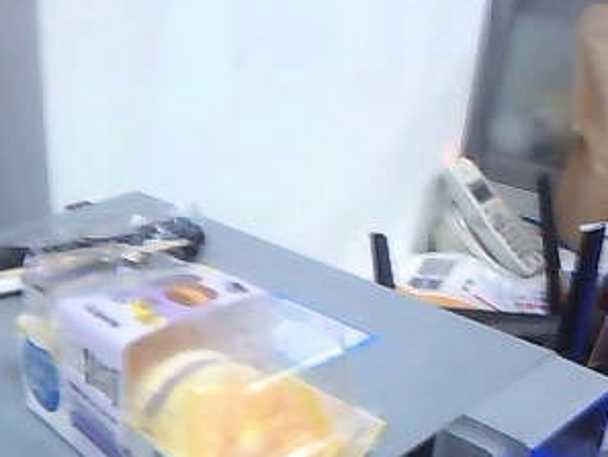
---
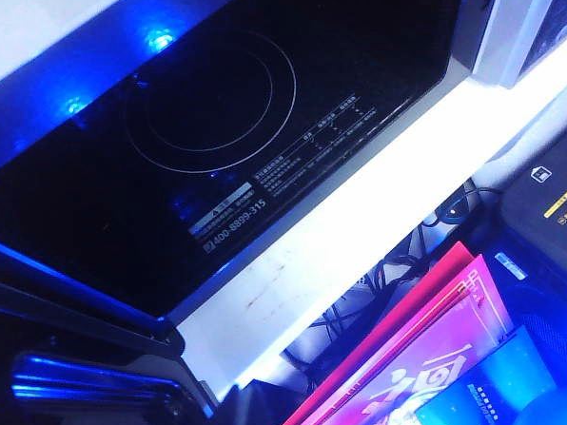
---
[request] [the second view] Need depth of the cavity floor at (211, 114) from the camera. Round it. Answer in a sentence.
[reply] The cavity floor at (211, 114) appears at a camera distance of 38 cm.
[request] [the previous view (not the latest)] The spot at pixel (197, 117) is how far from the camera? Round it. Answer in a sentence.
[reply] In camera coordinates, the spot at pixel (197, 117) has a depth of 78 cm.
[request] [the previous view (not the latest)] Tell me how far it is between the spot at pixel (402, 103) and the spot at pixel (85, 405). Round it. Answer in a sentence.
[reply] The vector from the spot at pixel (402, 103) to the spot at pixel (85, 405) has a length of 76 cm.
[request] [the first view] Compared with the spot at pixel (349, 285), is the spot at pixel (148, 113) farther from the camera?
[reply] yes
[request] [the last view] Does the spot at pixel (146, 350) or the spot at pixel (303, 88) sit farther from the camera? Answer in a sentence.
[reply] Ranking the spot at pixel (146, 350) and the spot at pixel (303, 88) by depth, the farther comes out as the spot at pixel (303, 88).
